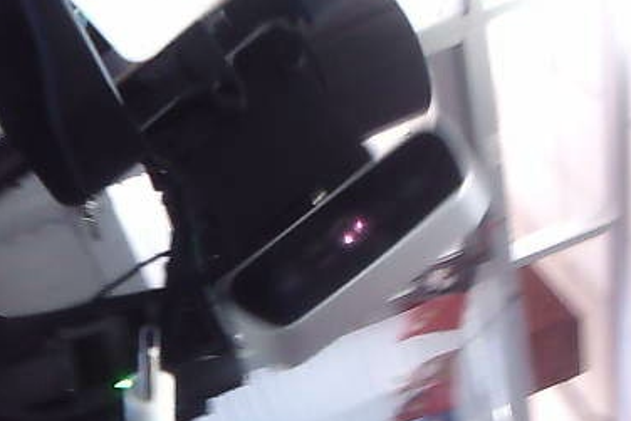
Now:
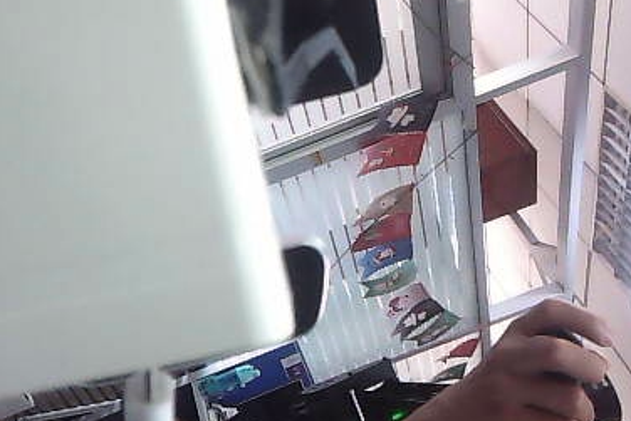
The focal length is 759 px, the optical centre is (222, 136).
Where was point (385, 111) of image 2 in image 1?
[425, 274]
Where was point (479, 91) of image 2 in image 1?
[521, 253]
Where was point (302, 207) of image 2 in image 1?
[343, 372]
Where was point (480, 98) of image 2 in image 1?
[523, 260]
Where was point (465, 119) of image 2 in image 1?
[508, 282]
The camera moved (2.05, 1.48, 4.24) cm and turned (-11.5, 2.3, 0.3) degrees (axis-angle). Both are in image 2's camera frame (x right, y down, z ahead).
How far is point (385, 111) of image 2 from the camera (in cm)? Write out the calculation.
Match in image 1: (425, 274)
Lens distortion: small
Corrected for the turn = (425, 274) rotated by (11.5, -2.3, -0.3) degrees = (390, 119)
Disparity in y = 119 - 111 = 8 px, too small to triangulate
Estimated depth ≈ 223.5 cm
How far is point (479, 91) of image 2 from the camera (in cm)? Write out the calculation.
Match in image 1: (521, 253)
Lens distortion: small
Corrected for the turn = (521, 253) rotated by (11.5, -2.3, -0.3) degrees = (484, 98)
Disparity in y = 98 - 91 = 7 px, too small to triangulate
Estimated depth ≈ 232.8 cm
